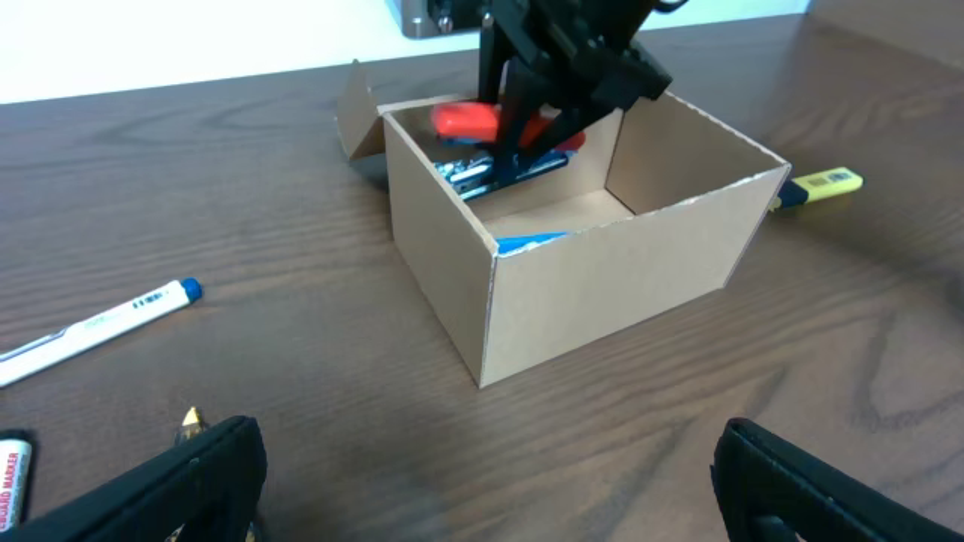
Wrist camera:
(1) Where does the cardboard box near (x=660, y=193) sit, left or right, with respect to the gripper? Tell me briefly.
Solution: right
(2) how far is the hand from the marker near (x=92, y=331) at the finger tips
Tell me briefly.
Solution: About 273mm straight-line.
(3) How far must I translate sideways so my jaws align with the yellow highlighter? Tell me briefly.
Solution: About 274mm right.
(4) Measured only along the gripper's pointing direction, how far away from the fingertips is the cardboard box? Tell me briefly.
Solution: Close to 276mm.
(5) would 100mm of forward travel leave the gripper short of the yellow highlighter
Reply YES or NO.
Solution: YES
